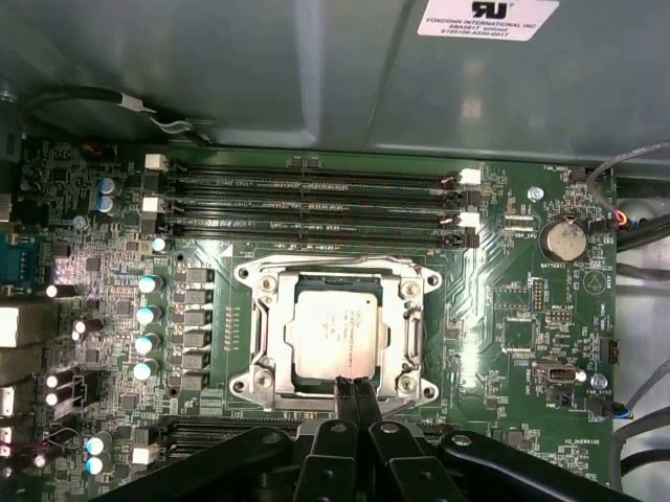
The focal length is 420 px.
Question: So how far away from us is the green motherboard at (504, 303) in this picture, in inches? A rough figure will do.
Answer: 8 in, roughly.

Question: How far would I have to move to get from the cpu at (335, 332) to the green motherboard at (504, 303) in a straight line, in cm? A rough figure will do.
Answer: Around 9 cm.

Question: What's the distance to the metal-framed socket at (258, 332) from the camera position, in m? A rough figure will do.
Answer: 0.20 m.

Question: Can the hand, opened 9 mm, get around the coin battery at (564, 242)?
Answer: No

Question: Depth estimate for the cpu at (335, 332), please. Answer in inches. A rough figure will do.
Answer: I'd say 8 in.

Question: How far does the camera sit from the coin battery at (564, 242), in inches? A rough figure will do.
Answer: The coin battery at (564, 242) sits about 8 in away.

